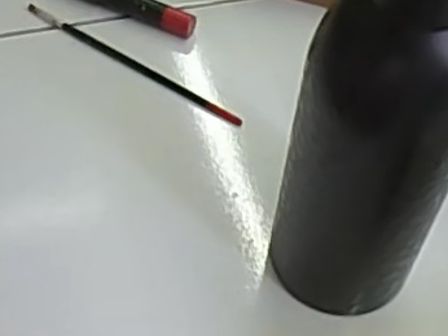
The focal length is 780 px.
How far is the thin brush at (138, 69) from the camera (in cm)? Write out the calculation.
Edge pixels: (28, 7), (240, 124)
True size parallel to the image plane ~ 15.9 cm
Size in the image = sqrt((240 - 28)**2 + (124 - 7)**2) = 242 px
Distance from the camera = focal length * true size / size in the image = 780 * 15.9 / 242 = 51.2 cm
